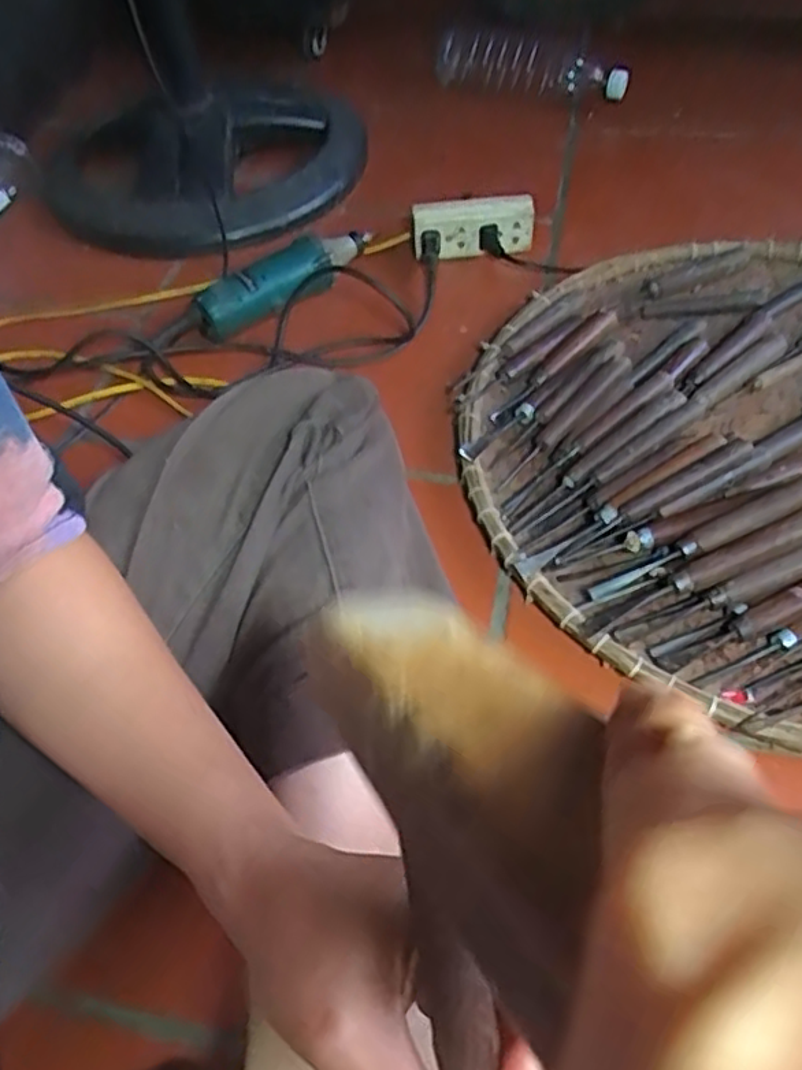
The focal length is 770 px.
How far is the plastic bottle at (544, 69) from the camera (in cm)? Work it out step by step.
Edges: (436, 53), (630, 75)
Real size ≈ 27.0 cm
Size in the image = √((630 − 436)² + (75 − 53)²) = 195 px
Distance from the camera = focal length × real size ÷ size in the image = 770 × 27.0 ÷ 195 = 106.6 cm
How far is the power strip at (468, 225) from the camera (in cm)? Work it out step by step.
Edges: (411, 232), (534, 222)
Real size ≈ 13.5 cm
Size in the image = √((534 − 411)² + (232 − 222)²) = 123 px
Distance from the camera = focal length × real size ÷ size in the image = 770 × 13.5 ÷ 123 = 84.5 cm
